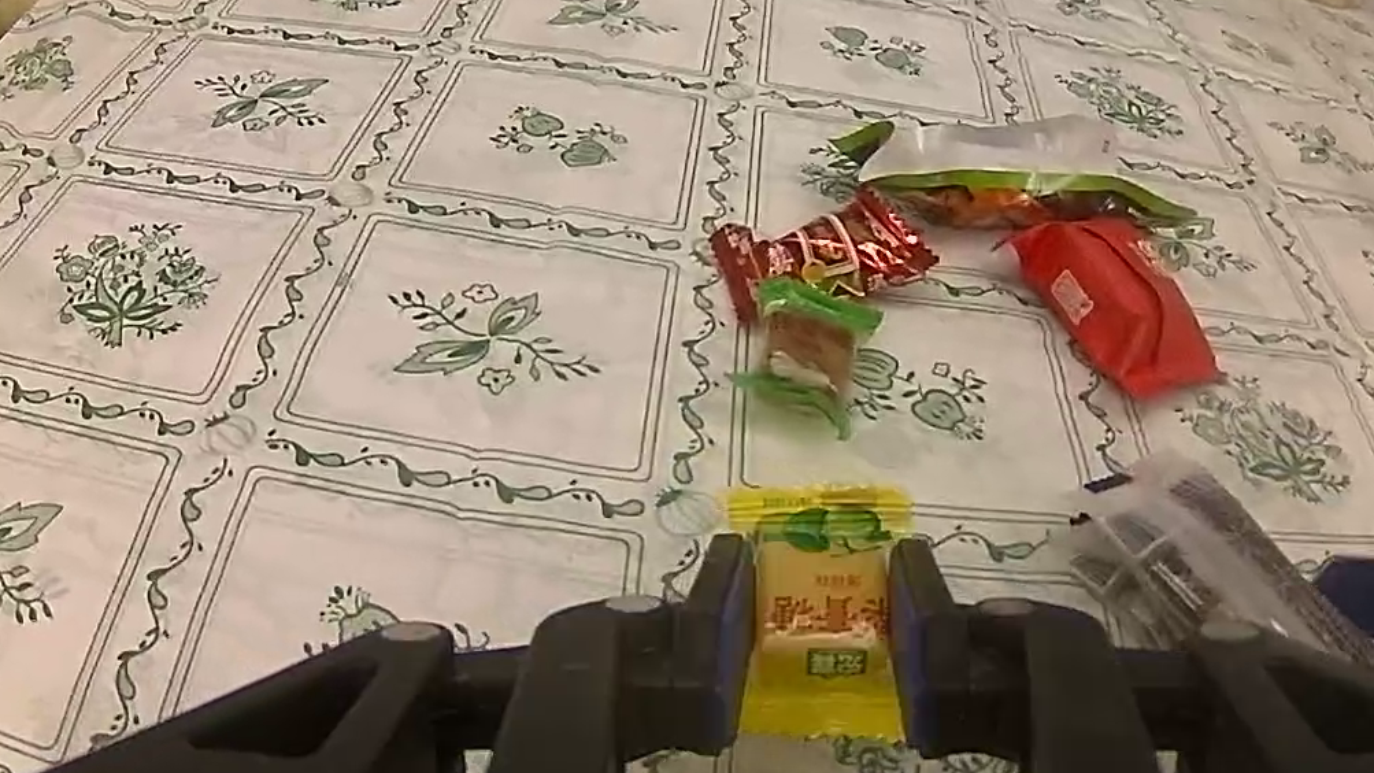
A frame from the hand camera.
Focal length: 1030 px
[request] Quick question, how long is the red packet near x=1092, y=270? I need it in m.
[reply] I'd guess 0.054m.
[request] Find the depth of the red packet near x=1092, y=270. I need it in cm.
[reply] Depth: 26.6cm.
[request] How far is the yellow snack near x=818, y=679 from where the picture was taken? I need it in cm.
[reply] Somewhere near 13.9cm.
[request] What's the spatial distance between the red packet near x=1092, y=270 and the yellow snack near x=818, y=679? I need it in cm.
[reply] Somewhere around 15.9cm.
